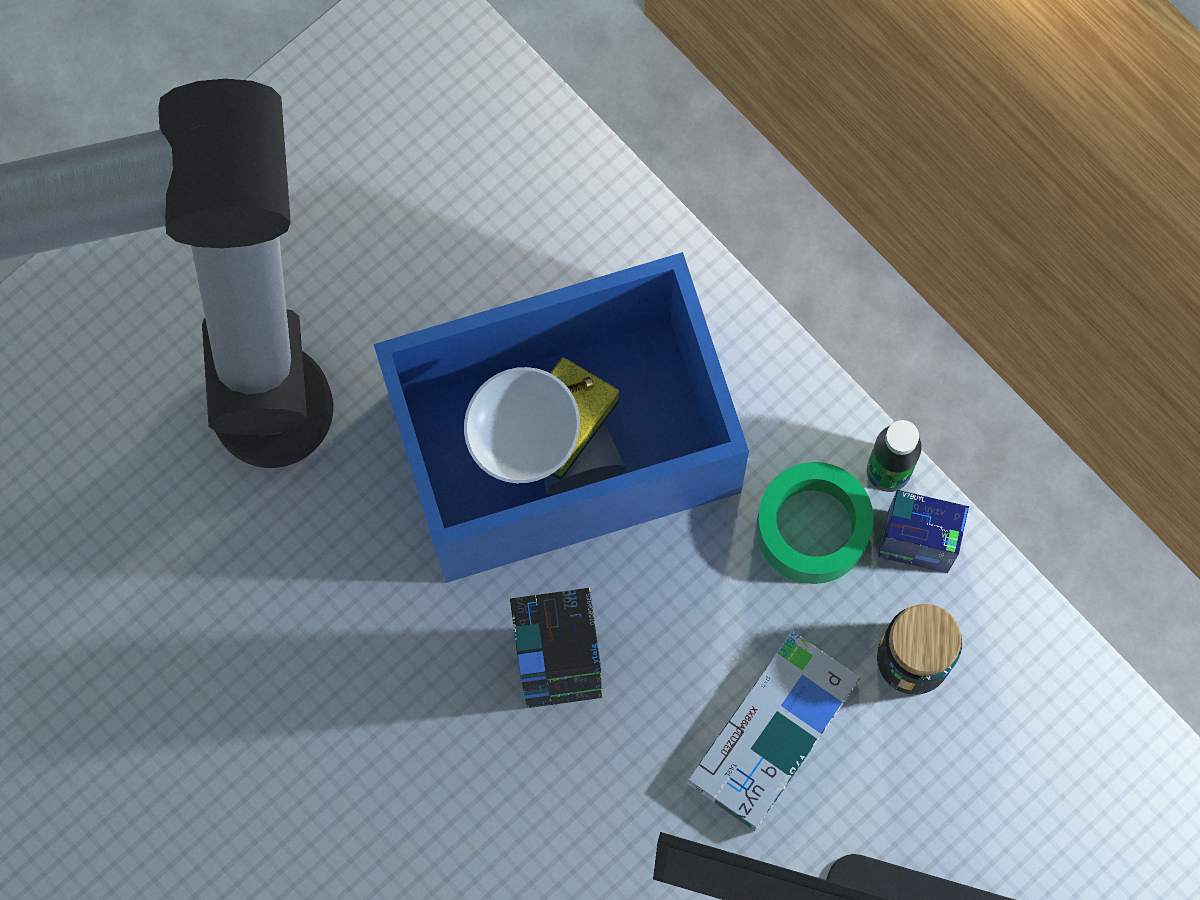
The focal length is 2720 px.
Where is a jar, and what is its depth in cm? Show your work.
Pixel: (919, 649)
Opposite edges: (886, 631), (952, 666)
Span in the image = sqrt((952 - 886)^2 + (666 - 631)^2) = 75 px
Actual span ≈ 6.8 cm
Depth = focal length * actual span / span in the image = 2720 * 6.8 / 75 = 246.6 cm
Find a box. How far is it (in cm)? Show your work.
Pixel: (557, 647)
Opposite edges: (517, 653), (596, 642)
Span in the image = sqrt((596 - 517)^2 + (653 - 642)^2) = 80 px
Actual span ≈ 7.1 cm
Depth = focal length * actual span / span in the image = 2720 * 7.1 / 80 = 241.4 cm
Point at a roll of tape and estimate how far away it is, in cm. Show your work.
Pixel: (836, 488)
Opposite edges: (795, 580), (833, 465)
Span in the image = sqrt((833 - 795)^2 + (580 - 465)^2) = 121 px
Actual span ≈ 11.7 cm
Depth = focal length * actual span / span in the image = 2720 * 11.7 / 121 = 263.0 cm
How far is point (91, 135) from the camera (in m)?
3.54
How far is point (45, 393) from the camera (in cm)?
268.0
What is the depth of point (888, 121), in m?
3.12
